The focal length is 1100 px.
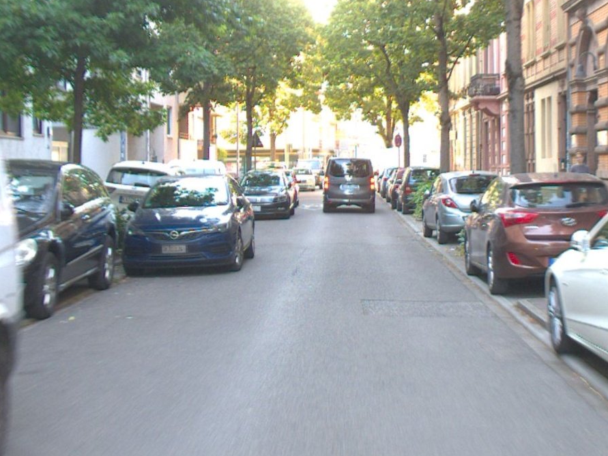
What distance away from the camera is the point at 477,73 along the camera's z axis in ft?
182

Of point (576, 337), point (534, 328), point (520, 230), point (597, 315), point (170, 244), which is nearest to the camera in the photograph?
point (597, 315)

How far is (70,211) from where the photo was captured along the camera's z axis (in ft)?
43.3

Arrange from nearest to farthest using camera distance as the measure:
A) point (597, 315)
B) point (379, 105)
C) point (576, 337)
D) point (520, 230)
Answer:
point (597, 315)
point (576, 337)
point (520, 230)
point (379, 105)

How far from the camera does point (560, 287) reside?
9377 millimetres

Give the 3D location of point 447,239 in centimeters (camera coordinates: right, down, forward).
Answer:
(305, 23, 2338)

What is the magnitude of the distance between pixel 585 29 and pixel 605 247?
23.2 meters

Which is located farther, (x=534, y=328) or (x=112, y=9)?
(x=112, y=9)

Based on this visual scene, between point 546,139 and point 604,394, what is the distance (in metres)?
29.9

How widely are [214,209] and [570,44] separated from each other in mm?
18029

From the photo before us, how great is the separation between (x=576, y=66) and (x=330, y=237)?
10.4 m

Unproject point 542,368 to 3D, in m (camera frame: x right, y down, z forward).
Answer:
(1.86, 1.04, 8.59)

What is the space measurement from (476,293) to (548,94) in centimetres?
2325

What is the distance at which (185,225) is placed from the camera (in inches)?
653

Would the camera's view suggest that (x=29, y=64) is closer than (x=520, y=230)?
No

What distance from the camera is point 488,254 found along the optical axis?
1413 centimetres

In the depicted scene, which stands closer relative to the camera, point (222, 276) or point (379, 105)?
point (222, 276)

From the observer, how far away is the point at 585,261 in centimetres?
842

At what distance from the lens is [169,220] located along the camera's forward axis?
16765 mm

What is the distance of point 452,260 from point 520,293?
5.35 meters

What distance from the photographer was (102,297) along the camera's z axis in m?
14.1

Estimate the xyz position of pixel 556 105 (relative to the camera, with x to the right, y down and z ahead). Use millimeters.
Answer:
(8047, -3713, 34565)

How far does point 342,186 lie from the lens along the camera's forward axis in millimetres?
38135
